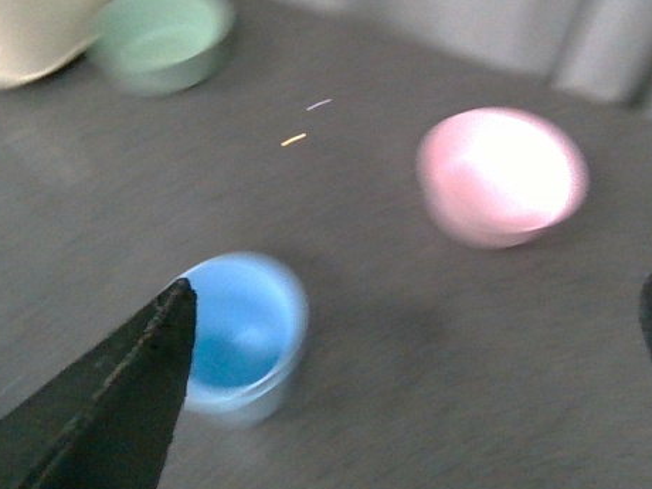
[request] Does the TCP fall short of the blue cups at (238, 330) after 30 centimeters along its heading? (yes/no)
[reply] No
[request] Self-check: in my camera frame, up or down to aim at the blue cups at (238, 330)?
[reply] down
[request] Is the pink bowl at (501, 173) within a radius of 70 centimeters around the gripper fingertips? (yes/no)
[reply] Yes
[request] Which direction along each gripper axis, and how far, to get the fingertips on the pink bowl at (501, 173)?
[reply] Right: 10.4 centimeters, down: 18.1 centimeters, forward: 34.4 centimeters
